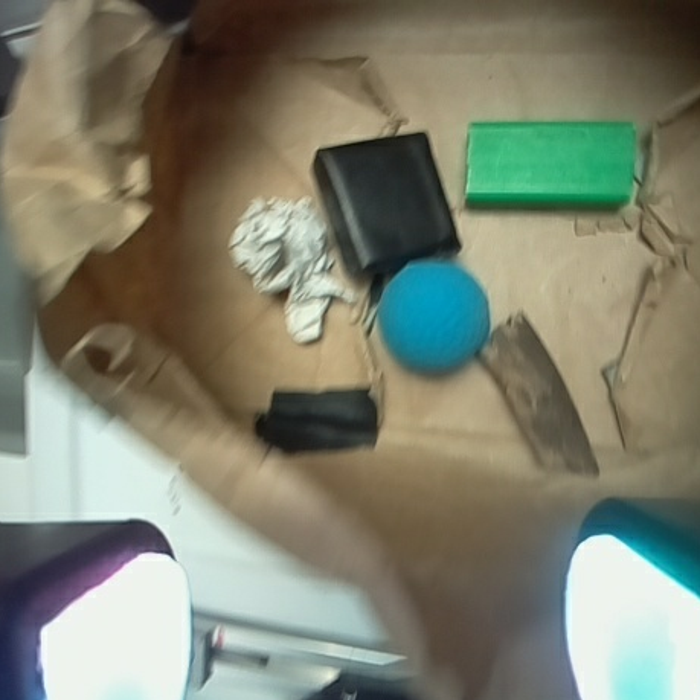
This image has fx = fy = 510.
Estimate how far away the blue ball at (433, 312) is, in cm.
17.5
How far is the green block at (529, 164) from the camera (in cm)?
18.1
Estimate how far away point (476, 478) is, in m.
0.199
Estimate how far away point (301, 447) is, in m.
0.210
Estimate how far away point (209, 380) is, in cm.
21.7
